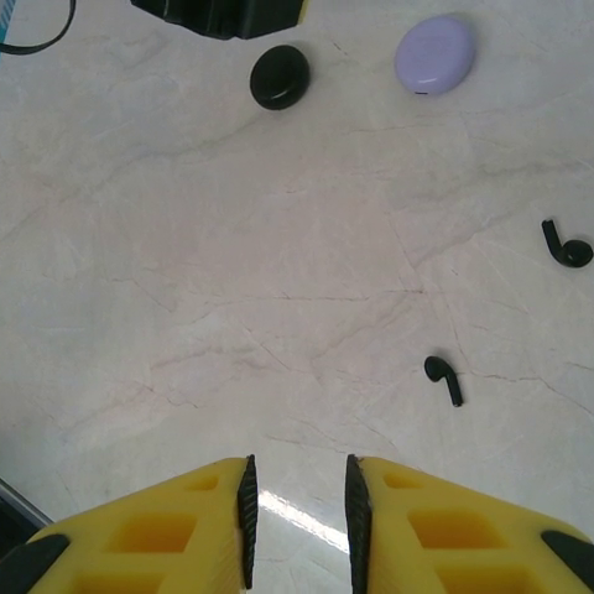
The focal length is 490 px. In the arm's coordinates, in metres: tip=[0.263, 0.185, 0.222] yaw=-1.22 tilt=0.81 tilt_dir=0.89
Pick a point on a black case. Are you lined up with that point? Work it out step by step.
Black case: at (280, 76)
Where the gripper would land if lowered straight down: (476, 430)
Error right in the image ≈ -0.115 m
Error up in the image ≈ 0.257 m
Image right, in the arm's axes = (cos(yaw), sin(yaw)) = (cos(-1.22), sin(-1.22)) = (0.344, -0.939)
Image up, in the arm's axes = (-sin(yaw), cos(yaw)) = (0.939, 0.344)
Move = error right × image right + error up × image up = -0.115 × (0.344, -0.939) + 0.257 × (0.939, 0.344) = (0.202, 0.196) m
Goal = tip + move = (0.263, 0.185) + (0.202, 0.196) = (0.465, 0.381) m
Distance to move = √(0.202² + 0.196²) = 0.281 m
Lined up (within 0.02 m)? 0.281 ≥ 0.02, so no
